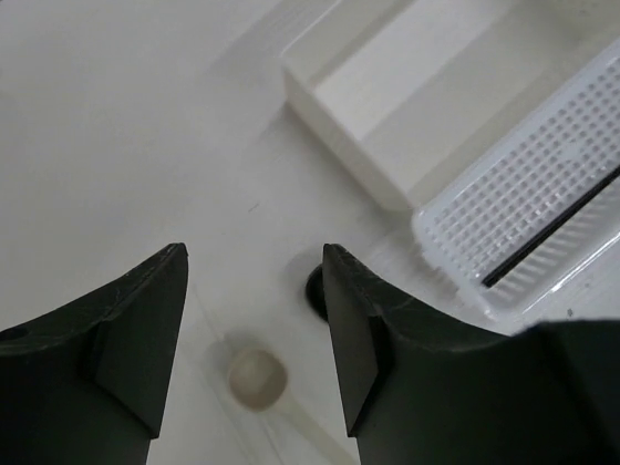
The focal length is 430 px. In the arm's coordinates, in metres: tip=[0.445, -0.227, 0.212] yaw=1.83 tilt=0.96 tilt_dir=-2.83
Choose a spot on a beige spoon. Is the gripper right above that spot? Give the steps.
Beige spoon: pixel (257, 376)
Where the gripper would land: (281, 243)
Gap right in the picture ≈ -0.020 m
Gap up in the picture ≈ -0.104 m
Picture right, in the arm's axes = (cos(yaw), sin(yaw)) = (cos(1.83), sin(1.83)) = (-0.256, 0.967)
Picture up, in the arm's axes = (-sin(yaw), cos(yaw)) = (-0.967, -0.256)
Move = gap right * picture right + gap up * picture up = -0.020 * (-0.256, 0.967) + (-0.104) * (-0.967, -0.256) = (0.106, 0.007) m
New position = tip + move = (0.445, -0.227) + (0.106, 0.007) = (0.551, -0.220) m
Distance to move = sqrt(0.106^2 + 0.007^2) = 0.106 m
Lined up (within 0.02 m)? 0.106 >= 0.02, so no
